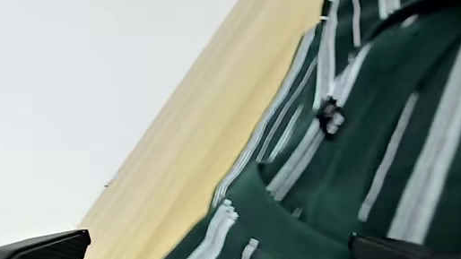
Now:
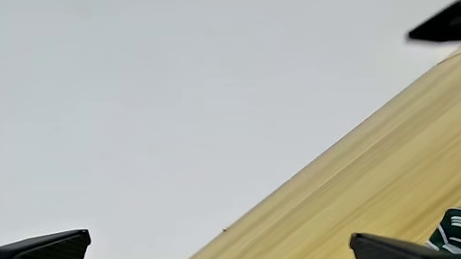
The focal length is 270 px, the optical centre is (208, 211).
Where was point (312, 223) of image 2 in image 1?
[172, 140]
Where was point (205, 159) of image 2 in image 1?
[41, 94]
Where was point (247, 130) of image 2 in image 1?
[85, 46]
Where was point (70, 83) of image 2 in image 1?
out of view
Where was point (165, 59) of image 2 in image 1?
out of view
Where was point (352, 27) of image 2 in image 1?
out of view
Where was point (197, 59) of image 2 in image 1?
out of view
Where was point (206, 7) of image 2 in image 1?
out of view
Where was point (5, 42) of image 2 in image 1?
out of view
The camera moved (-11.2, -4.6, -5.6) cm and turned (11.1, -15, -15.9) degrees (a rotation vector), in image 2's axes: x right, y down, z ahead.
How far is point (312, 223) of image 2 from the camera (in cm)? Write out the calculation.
In image 1: (172, 140)
Lens distortion: small
With the camera's turn undone = (172, 140) rotated by (-11.1, 15, 15.9) degrees = (256, 196)
Parallax in x = 256 − 312 = -56 px
Pixels from centre = 256 − 208 = 48 px
Depth = (focal length × move right − pixels from centre × move ahead) / parallax = (270 × (-11.2) − 48 × (-5.6)) / (-56) = (-3024 − (-268.8)) / (-56) = -2755.2 / (-56) = 49.2 cm
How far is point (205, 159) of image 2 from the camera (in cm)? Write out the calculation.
In image 1: (41, 94)
Lens distortion: small
With the camera's turn undone = (41, 94) rotated by (-11.1, 15, 15.9) degrees = (158, 135)
Parallax in x = 158 − 205 = -47 px
Pixels from centre = 158 − 208 = -50 px
Depth = (focal length × move right − pixels from centre × move ahead) / parallax = (270 × (-11.2) − (-50) × (-5.6)) / (-47) = (-3024 − 280) / (-47) = -3304 / (-47) = 70.3 cm
